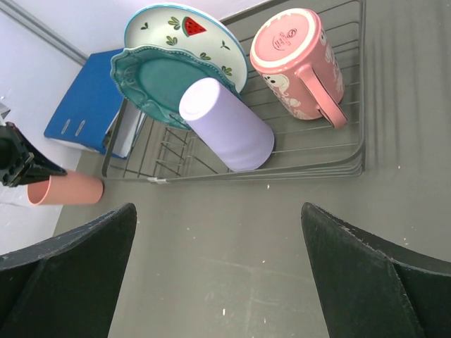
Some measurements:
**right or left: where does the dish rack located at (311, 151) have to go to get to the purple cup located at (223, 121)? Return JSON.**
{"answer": "left"}

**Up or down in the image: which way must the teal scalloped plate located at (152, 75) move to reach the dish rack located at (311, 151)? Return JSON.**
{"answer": "down"}

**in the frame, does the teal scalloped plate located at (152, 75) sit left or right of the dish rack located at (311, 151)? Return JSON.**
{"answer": "left"}

